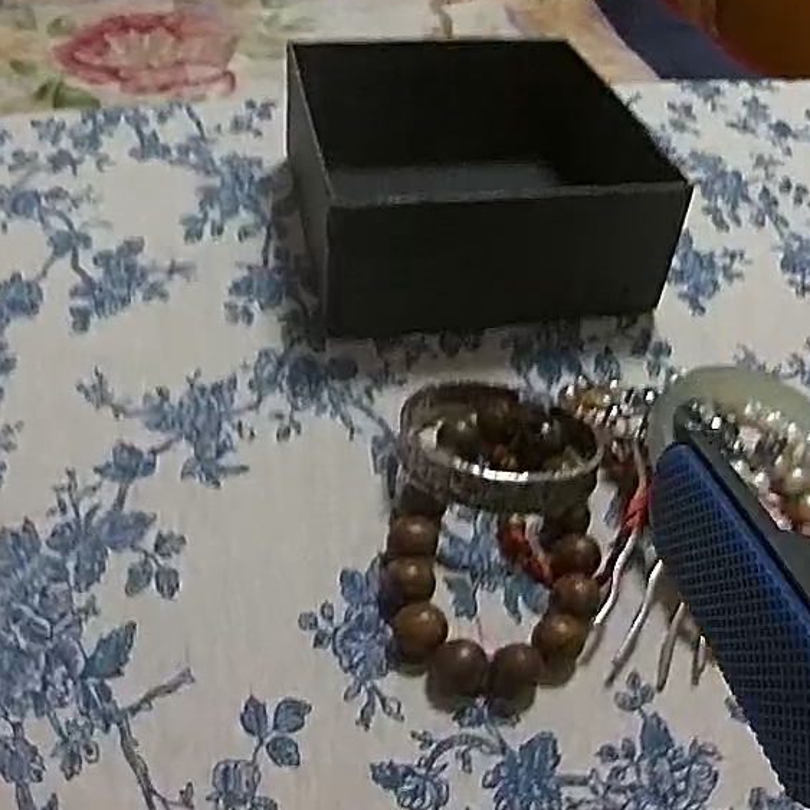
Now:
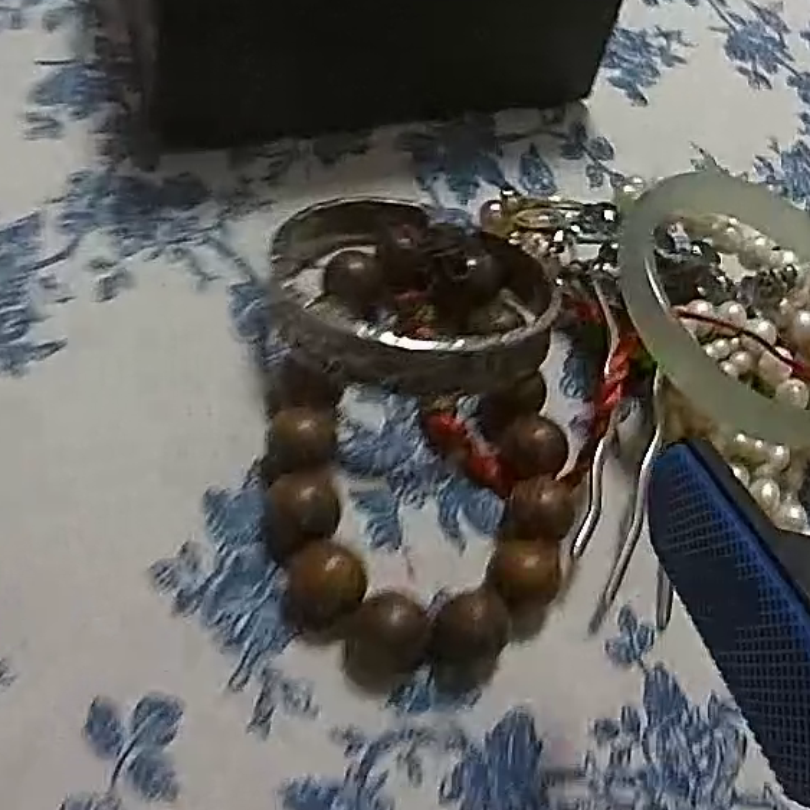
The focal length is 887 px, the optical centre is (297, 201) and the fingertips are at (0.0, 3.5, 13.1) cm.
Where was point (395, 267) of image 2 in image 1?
[489, 427]
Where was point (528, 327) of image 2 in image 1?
[577, 469]
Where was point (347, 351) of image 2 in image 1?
[448, 479]
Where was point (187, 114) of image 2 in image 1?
[348, 313]
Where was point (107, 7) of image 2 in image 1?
[286, 223]
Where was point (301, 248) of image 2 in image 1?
[423, 412]
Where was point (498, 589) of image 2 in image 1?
[538, 646]
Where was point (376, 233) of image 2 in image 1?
[478, 404]
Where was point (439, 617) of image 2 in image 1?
[495, 660]
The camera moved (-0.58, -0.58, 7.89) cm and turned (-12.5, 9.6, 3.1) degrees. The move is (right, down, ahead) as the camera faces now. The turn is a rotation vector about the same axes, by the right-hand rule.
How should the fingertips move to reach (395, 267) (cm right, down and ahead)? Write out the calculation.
Same point in image 1: (489, 427)
Lens distortion: too large to triangulate
Estimated depth ≈ 18.8 cm
Right of the camera = (x - centre x) · depth / focal length = (395 - 297) · 18.8 / 887 = 2.1 cm
Down from the camera = (y - centre y) · depth / focal length = (267 - 201) · 18.8 / 887 = 1.4 cm
Offset = (right, down, depth) - fingertips = (2.1, 1.4, 18.8) - (0.0, 3.5, 13.1) = (2.1, -2.1, 5.7) cm
Between the fingers? no
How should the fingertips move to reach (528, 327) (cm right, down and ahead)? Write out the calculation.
Same point in image 1: (577, 469)
Lens distortion: too large to triangulate
Estimated depth ≈ 16.2 cm
Right of the camera ≈ 4.4 cm
Down from the camera ≈ 2.4 cm
Offset = (right, down, depth) - fingertips = (4.4, 2.4, 16.2) - (0.0, 3.5, 13.1) = (4.4, -1.1, 3.1) cm
Between the fingers? no
